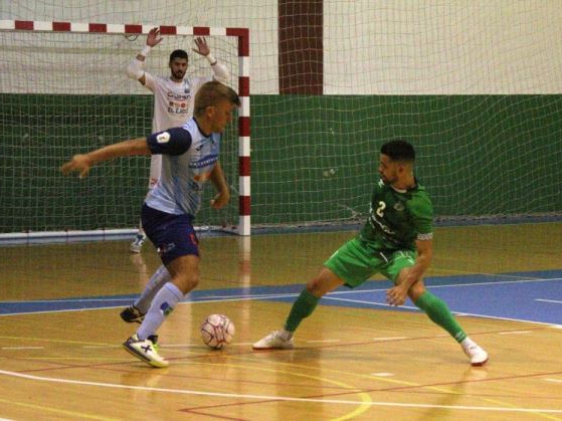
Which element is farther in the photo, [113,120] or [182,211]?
[113,120]

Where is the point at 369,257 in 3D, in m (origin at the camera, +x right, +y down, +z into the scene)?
(0.60, 0.32, 14.32)

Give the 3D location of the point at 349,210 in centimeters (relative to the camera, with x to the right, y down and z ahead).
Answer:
(108, 0, 3363)

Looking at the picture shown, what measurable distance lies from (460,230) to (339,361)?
17899 mm

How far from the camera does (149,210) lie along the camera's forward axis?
46.0 feet

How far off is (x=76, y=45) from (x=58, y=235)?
267 centimetres

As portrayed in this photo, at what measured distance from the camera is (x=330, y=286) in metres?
14.5

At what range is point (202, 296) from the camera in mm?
19513

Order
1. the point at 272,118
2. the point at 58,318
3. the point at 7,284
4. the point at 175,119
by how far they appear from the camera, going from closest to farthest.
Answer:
the point at 58,318 → the point at 7,284 → the point at 175,119 → the point at 272,118

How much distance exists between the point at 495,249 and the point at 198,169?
1342 cm

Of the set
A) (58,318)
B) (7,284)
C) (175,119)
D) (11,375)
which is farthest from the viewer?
(175,119)

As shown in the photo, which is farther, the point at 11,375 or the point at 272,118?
the point at 272,118

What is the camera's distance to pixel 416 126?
3435 centimetres

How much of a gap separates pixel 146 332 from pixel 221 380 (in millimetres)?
995

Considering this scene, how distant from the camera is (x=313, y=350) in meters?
14.6

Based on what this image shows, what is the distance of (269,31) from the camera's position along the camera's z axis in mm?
32674

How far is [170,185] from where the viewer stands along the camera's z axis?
549 inches

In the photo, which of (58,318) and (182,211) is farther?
(58,318)

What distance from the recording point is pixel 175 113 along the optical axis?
26.1 meters

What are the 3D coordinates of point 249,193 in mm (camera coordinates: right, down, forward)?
(-448, -246, 30481)

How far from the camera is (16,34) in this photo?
2886 centimetres

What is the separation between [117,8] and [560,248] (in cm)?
762

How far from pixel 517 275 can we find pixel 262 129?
10669mm
